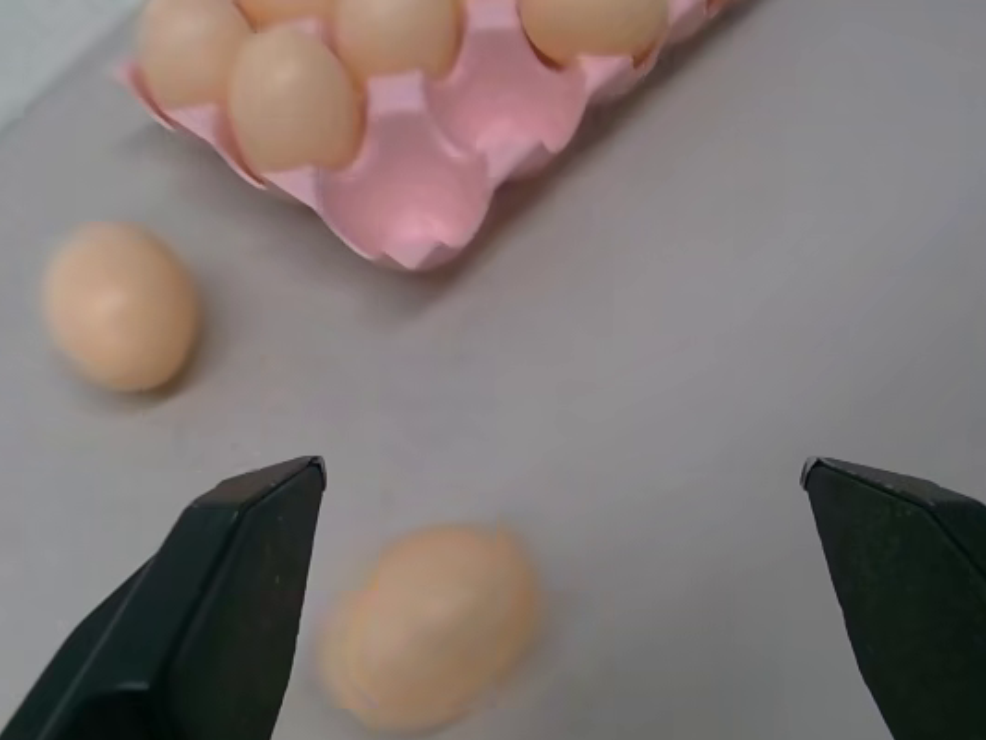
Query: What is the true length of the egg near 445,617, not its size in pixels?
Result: 0.048 metres
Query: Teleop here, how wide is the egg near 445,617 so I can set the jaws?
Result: 0.033 metres
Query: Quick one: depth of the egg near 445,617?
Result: 0.139 metres
